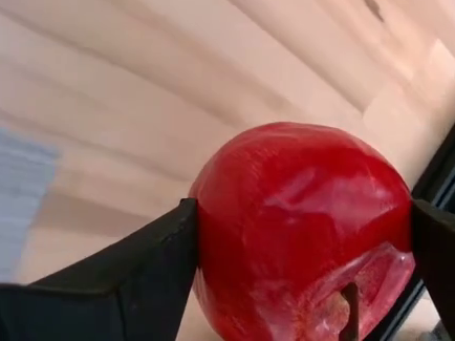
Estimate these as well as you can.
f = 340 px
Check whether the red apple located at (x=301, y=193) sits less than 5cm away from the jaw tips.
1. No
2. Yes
2
